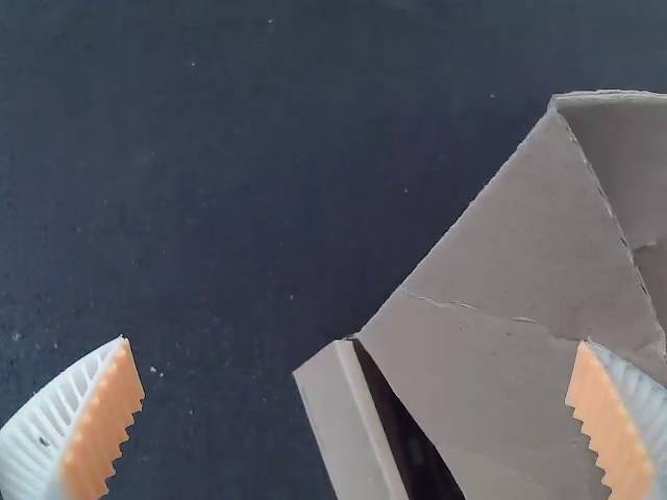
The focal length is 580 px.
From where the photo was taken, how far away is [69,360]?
0.240 meters

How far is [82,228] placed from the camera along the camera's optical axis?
26.3 centimetres

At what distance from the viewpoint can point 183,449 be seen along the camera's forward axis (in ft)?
0.799

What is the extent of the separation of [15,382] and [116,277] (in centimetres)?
7.9

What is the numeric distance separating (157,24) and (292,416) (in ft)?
0.822

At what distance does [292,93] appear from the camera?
32.6 cm

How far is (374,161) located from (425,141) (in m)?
0.039

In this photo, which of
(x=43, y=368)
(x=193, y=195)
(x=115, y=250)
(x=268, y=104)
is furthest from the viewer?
(x=268, y=104)

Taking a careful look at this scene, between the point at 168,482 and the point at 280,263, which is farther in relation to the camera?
the point at 280,263

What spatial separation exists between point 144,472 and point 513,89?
33.8 cm

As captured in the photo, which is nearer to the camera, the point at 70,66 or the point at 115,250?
the point at 115,250

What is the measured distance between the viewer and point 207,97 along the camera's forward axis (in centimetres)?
30.9

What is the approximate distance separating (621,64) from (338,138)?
0.971 feet

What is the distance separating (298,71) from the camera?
1.094 ft

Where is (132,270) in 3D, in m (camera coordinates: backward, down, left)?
(-0.265, 0.005, 0.112)

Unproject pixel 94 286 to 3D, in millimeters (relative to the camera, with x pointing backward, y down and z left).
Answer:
(-256, 13, 130)

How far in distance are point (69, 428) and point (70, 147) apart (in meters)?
0.230

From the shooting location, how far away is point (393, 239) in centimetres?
31.2

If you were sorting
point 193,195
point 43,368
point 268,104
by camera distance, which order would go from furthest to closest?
1. point 268,104
2. point 193,195
3. point 43,368

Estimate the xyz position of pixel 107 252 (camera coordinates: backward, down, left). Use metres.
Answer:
(-0.263, -0.004, 0.126)

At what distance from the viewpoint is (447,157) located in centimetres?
34.2

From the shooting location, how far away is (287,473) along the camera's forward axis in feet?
0.833

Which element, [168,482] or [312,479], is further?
[312,479]
